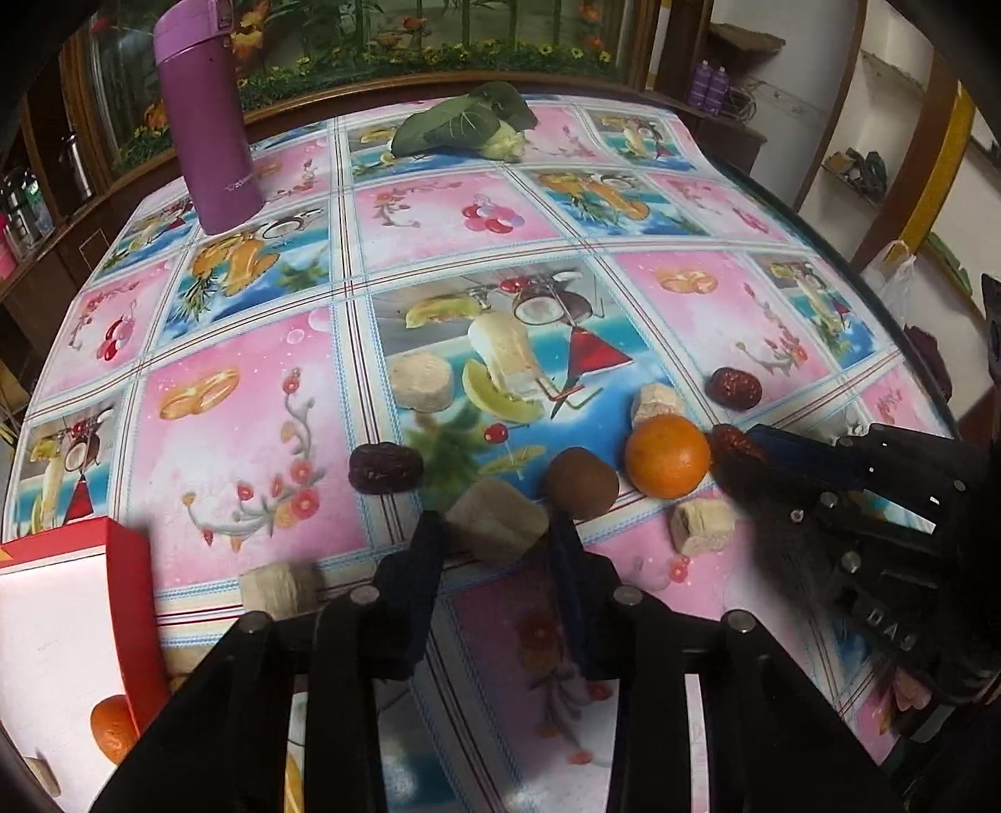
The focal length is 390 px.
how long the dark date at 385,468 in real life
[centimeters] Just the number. 2.6
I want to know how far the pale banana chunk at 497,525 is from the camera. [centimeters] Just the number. 10.9
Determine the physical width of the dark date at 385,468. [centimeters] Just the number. 1.8
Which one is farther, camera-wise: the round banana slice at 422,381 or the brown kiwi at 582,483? round banana slice
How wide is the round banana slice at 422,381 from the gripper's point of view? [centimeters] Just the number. 2.5
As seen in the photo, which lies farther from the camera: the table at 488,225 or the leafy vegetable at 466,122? leafy vegetable
